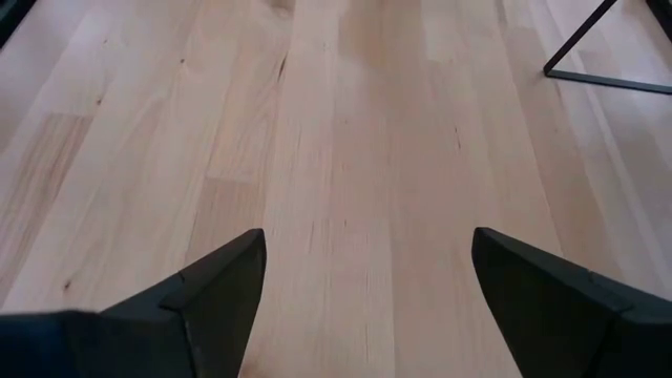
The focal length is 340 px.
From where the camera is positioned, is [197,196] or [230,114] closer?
[197,196]

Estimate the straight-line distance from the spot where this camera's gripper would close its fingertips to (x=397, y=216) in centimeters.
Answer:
15.8

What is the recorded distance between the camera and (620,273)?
0.268 meters

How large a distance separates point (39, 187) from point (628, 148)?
507 mm

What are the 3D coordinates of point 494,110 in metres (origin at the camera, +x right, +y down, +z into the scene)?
(0.155, -0.077, 0.333)

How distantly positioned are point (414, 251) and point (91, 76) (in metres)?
0.300

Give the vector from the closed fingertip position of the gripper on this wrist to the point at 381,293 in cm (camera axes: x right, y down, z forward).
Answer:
(2.1, 5.3, 12.4)

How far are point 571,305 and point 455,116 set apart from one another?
0.278 m

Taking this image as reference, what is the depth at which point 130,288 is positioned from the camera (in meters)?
0.213

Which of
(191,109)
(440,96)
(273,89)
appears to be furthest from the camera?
(440,96)

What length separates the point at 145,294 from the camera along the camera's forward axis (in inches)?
2.63

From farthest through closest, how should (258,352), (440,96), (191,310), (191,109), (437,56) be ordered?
(437,56), (440,96), (191,109), (258,352), (191,310)

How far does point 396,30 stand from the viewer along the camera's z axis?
1.206ft

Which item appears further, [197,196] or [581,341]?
[197,196]

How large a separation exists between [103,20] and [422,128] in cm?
31.2

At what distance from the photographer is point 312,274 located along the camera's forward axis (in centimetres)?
23.3

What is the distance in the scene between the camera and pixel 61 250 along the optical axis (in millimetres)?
217

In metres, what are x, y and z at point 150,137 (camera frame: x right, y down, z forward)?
(-0.144, -0.041, 0.265)

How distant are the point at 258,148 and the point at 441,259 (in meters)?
0.165

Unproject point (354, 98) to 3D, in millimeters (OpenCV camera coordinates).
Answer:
(18, -84, 314)

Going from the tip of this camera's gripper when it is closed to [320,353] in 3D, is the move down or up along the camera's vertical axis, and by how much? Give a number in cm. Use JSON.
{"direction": "down", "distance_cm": 8.3}

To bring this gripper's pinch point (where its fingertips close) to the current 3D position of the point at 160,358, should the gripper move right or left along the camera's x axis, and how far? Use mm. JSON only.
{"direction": "left", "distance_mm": 38}

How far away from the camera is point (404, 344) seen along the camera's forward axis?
0.722 feet

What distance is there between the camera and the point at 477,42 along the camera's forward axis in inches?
14.88

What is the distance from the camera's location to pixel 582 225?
28.4 cm

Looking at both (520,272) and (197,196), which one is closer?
(520,272)

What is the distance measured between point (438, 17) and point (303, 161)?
254 millimetres
